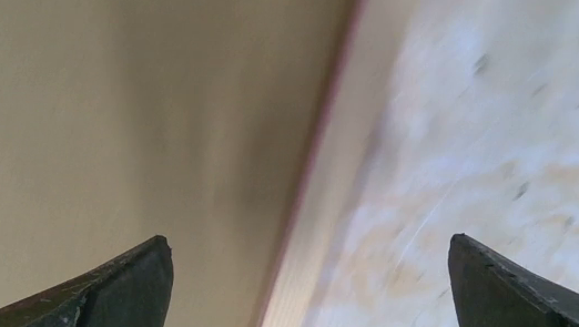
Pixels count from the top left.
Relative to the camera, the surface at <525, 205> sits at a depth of 19.1cm.
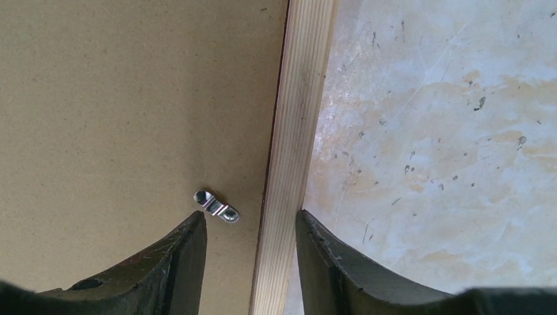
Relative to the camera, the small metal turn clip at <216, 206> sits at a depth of 15.4cm.
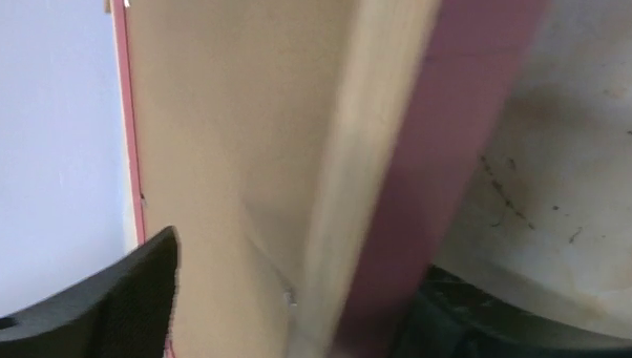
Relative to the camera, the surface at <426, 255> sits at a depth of 9.8cm.
